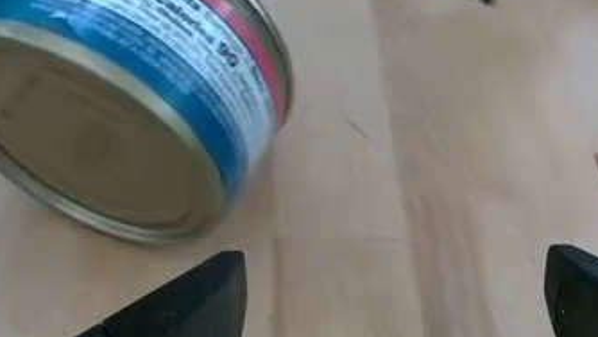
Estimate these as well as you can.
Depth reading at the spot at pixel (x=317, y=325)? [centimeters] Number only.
17.5
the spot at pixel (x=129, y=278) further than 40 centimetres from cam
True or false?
False
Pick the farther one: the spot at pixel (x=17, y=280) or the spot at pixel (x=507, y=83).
spot at pixel (x=507, y=83)
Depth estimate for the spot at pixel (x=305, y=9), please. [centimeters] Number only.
27.3
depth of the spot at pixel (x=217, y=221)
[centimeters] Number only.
15.7
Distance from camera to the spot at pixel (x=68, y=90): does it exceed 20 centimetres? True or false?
False
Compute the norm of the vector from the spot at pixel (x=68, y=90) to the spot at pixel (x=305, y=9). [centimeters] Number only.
15.9
